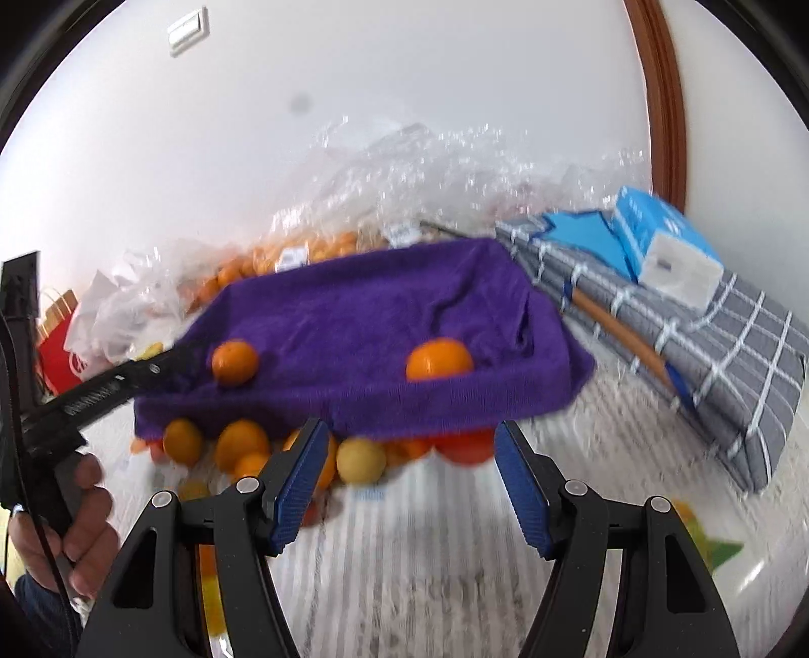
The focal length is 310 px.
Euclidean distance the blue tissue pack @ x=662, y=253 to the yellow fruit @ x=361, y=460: 276 mm
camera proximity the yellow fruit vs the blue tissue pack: the yellow fruit
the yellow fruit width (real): 27 mm
